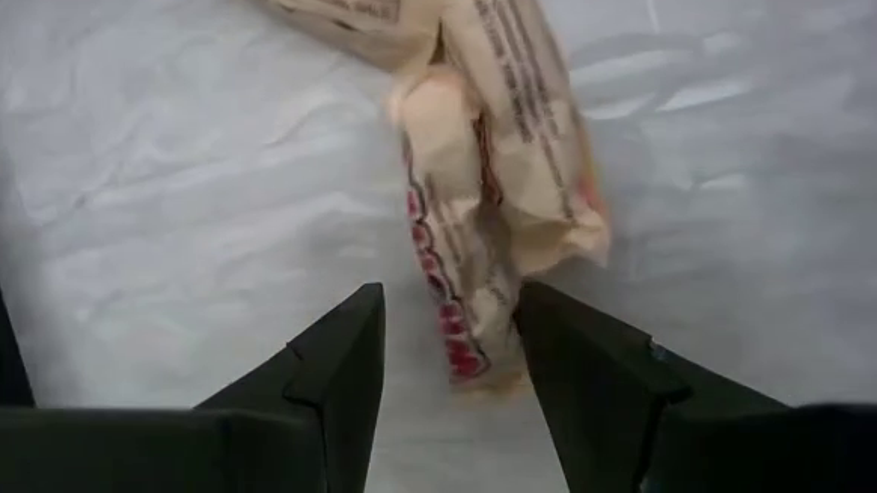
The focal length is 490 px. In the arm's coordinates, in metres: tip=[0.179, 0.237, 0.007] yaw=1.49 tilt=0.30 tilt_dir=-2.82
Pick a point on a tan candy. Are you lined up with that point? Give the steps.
Tan candy: at (484, 237)
Going straight down, the gripper lands at: (450, 311)
Offset right in the image ~ 0.008 m
Offset up in the image ~ 0.017 m
Image right, in the arm's axes = (cos(yaw), sin(yaw)) = (cos(1.49), sin(1.49)) = (0.081, 0.997)
Image up, in the arm's axes = (-sin(yaw), cos(yaw)) = (-0.997, 0.081)
Move = offset right * image right + offset up * image up = 0.008 * (0.081, 0.997) + 0.017 * (-0.997, 0.081) = (-0.016, 0.009) m
Goal = tip + move = (0.179, 0.237) + (-0.016, 0.009) = (0.163, 0.246) m
Length of the move = sqrt((-0.016)**2 + 0.009**2) = 0.018 m
Lined up (within 0.02 m)? 0.018 < 0.02, so yes
